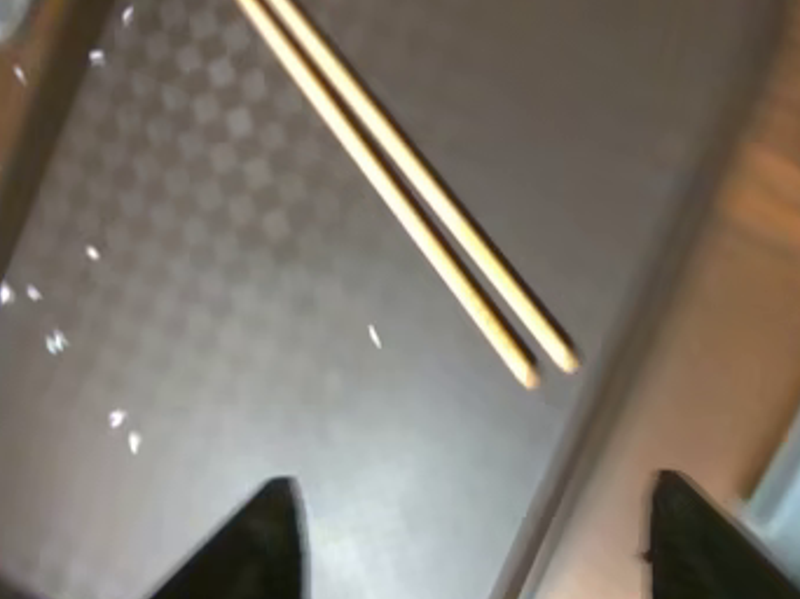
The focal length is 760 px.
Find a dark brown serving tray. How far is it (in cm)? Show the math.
Location: (242, 345)
Opposite edges: (33, 123), (625, 381)
Apparent size = sqrt((625 - 33)**2 + (381 - 123)**2) = 646 px
Actual size ~ 29.9 cm
Distance = focal length * actual size / apparent size = 760 * 29.9 / 646 = 35.2 cm
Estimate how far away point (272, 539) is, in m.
0.08
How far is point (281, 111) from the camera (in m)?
0.34
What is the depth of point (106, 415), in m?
0.35
